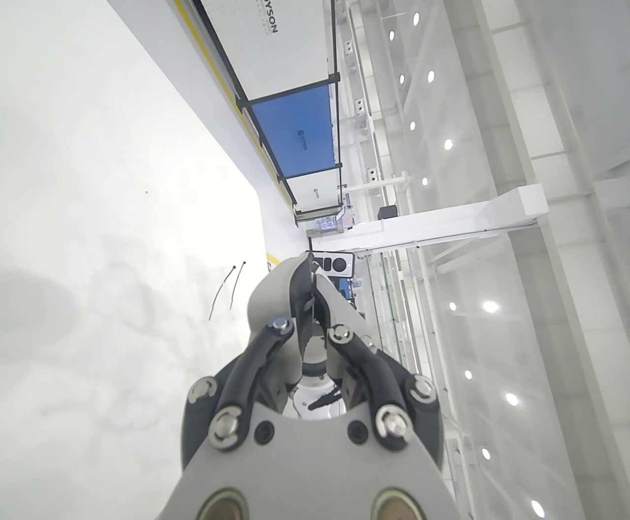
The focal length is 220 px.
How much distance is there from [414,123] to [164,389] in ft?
17.272

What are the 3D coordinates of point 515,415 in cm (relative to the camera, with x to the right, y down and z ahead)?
(284.7, 208.0, 299.9)

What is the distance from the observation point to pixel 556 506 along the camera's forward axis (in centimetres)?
258.0

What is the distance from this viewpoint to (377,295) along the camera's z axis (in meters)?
4.453

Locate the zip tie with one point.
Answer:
(310, 244)

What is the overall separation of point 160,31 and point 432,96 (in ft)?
14.416

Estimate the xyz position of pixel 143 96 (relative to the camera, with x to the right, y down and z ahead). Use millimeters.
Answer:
(-209, -213, 281)

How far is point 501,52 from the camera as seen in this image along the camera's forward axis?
8.915 feet

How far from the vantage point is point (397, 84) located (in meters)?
4.250

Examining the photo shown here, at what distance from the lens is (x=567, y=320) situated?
2541 mm

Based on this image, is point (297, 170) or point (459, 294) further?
point (459, 294)

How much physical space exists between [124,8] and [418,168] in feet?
14.778

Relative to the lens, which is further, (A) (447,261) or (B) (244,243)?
(A) (447,261)

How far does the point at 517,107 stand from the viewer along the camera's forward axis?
267.6 cm

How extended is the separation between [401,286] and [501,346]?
67.54 inches

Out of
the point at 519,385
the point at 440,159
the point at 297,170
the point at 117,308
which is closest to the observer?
the point at 117,308

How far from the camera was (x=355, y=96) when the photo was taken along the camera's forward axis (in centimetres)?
388.5

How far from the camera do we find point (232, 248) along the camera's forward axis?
48.5 cm
